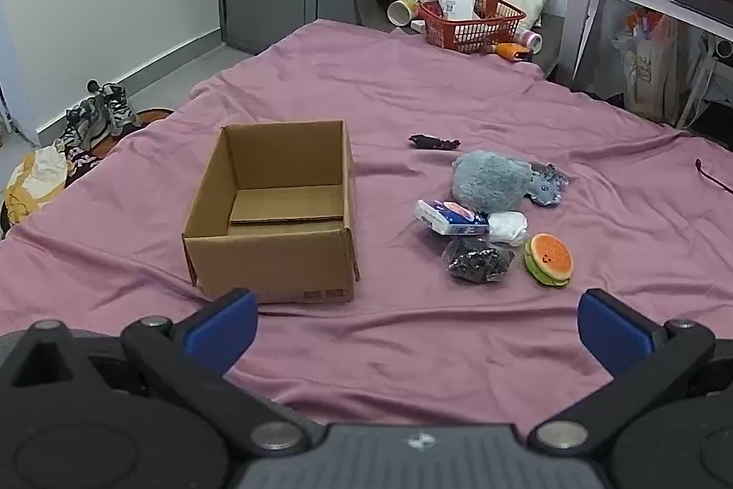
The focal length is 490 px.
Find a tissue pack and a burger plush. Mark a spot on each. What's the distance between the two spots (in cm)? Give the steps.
Tissue pack: pixel (450, 217), depth ≈ 50.7 cm
Burger plush: pixel (548, 260), depth ≈ 50.5 cm
Gap in the image plane ≈ 11.6 cm
Depth gap = 50.7 - 50.5 = 0.2 cm
Straight-line distance = √(gap in the image plane² + depth gap²) = √(11.6² + 0.2²) = 11.6 cm
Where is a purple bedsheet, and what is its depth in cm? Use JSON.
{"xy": [360, 348], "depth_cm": 42.8}
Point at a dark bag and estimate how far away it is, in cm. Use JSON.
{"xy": [480, 260], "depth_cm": 48.9}
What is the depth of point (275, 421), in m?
0.062
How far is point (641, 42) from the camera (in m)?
1.049
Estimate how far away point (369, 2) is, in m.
1.077
